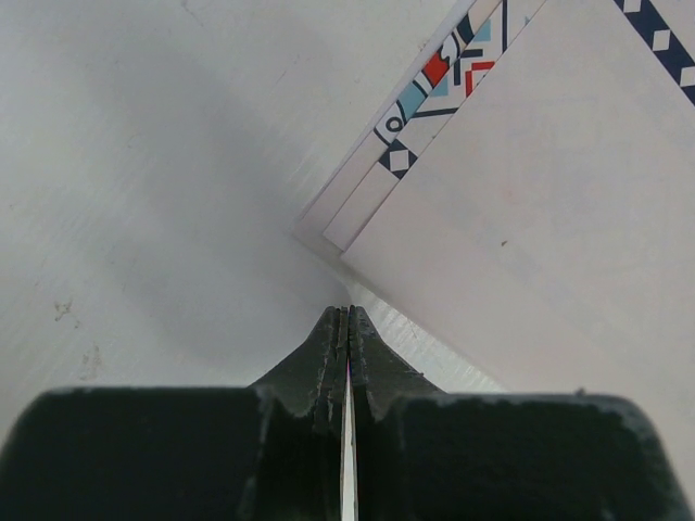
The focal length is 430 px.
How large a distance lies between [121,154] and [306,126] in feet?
0.190

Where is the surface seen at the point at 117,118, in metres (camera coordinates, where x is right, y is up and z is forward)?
(-0.069, 0.044, 0.127)

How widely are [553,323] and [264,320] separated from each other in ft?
0.375

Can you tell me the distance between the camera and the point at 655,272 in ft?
0.572

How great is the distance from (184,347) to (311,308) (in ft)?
0.150

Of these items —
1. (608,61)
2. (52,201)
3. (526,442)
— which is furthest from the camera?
(608,61)

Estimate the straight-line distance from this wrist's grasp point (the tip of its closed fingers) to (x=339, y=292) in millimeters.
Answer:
9

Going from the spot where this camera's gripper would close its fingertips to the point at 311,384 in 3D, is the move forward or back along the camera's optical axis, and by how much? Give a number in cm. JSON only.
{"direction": "back", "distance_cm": 6.9}

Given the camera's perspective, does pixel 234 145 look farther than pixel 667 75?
No

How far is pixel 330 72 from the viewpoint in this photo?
0.135m

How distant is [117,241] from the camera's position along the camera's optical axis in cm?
13.5

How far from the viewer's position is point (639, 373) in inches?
7.27

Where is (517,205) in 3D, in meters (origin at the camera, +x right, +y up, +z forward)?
(0.062, 0.022, 0.156)

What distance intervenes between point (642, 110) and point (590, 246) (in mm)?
54

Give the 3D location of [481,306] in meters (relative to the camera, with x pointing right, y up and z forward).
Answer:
(0.051, -0.016, 0.163)

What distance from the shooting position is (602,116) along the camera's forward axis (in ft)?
0.507

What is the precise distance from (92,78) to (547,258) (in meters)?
0.166

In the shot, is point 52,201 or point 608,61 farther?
point 608,61

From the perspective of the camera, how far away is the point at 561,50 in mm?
146

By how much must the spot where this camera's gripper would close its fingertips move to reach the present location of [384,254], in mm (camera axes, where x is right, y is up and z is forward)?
(13, 22, 2)

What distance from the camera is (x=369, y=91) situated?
0.454ft

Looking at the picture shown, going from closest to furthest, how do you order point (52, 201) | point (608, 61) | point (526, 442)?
point (526, 442) < point (52, 201) < point (608, 61)

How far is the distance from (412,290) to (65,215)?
4.59 inches

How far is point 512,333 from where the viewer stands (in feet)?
0.552

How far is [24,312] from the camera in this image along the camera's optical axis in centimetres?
13.5

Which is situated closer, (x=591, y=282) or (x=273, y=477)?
(x=273, y=477)

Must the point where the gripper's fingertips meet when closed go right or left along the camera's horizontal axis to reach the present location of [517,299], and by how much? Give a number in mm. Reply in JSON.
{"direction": "right", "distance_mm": 66}
